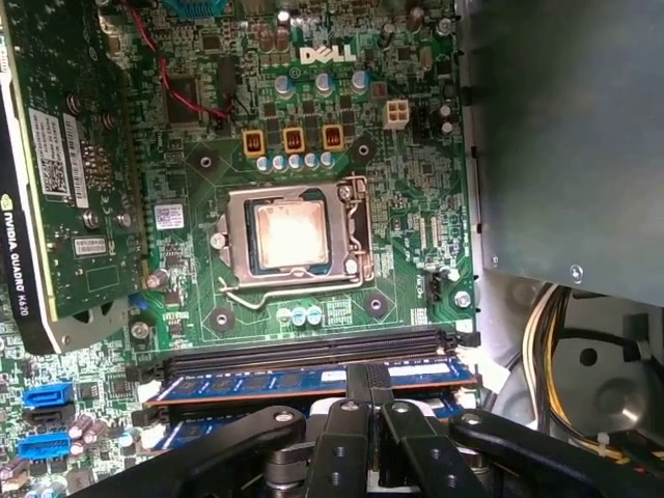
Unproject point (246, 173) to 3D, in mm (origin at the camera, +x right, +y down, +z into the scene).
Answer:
(-40, -37, 192)

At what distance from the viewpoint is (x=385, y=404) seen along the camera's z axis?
4.85 inches

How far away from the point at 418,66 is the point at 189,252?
0.462 ft

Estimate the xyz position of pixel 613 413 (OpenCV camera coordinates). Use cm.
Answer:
(15.5, 8.8, 22.3)

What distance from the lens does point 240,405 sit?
0.593ft

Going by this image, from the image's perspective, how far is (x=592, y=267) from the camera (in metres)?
0.129

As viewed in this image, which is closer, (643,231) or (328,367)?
(643,231)

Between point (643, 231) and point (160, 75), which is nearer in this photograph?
point (643, 231)

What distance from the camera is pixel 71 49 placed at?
5.75 inches

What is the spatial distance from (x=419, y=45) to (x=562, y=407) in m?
0.202

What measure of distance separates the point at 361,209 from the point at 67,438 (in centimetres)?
17.6

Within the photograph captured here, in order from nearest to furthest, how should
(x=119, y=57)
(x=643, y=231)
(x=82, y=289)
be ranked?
1. (x=643, y=231)
2. (x=82, y=289)
3. (x=119, y=57)

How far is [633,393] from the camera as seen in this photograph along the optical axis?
22.2cm

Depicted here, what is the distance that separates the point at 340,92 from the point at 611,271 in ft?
0.443

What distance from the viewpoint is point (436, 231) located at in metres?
0.201

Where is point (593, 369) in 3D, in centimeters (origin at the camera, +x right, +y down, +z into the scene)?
(14.2, 6.3, 22.0)

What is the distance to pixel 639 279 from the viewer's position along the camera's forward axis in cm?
11.0

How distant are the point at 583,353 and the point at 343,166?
0.162 m

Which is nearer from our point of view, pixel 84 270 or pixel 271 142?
pixel 84 270

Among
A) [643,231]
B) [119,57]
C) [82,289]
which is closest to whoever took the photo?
[643,231]

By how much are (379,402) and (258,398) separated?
0.064 metres

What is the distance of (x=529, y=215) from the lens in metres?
0.164

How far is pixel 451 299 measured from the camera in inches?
7.99
